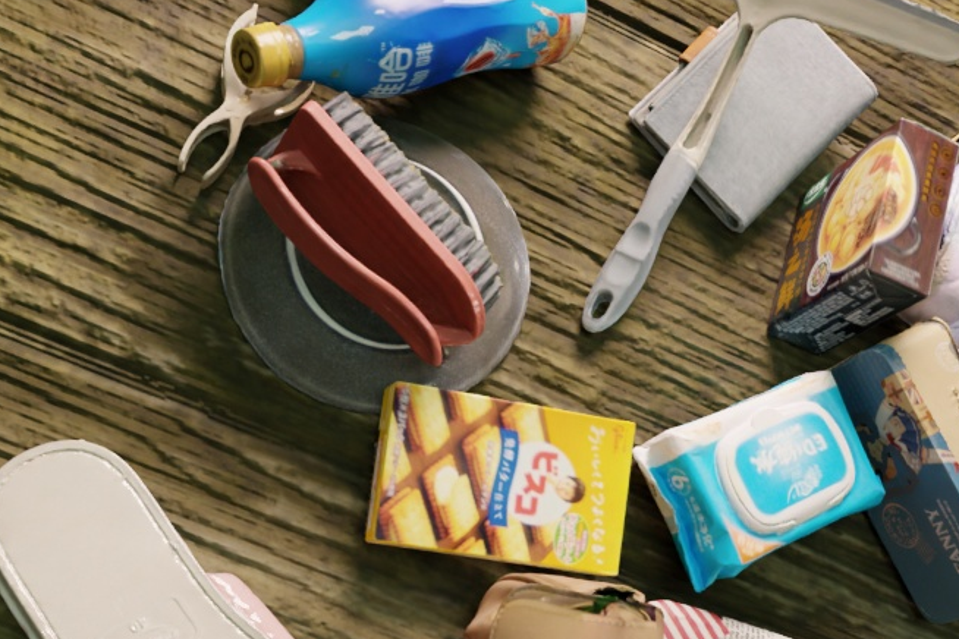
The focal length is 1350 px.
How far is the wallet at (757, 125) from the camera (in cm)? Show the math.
Endpoints: (694, 191), (842, 50)
Real span ≈ 12.8 cm
Apparent span = √((842 - 694)² + (191 - 50)²) = 204 px
Distance from the camera = focal length × real span / apparent span = 1350 × 12.8 / 204 = 84.7 cm
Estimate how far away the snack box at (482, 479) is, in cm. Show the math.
Endpoints: (375, 461), (627, 498)
Real span ≈ 13.9 cm
Apparent span = √((627 - 375)² + (498 - 461)²) = 255 px
Distance from the camera = focal length × real span / apparent span = 1350 × 13.9 / 255 = 73.6 cm
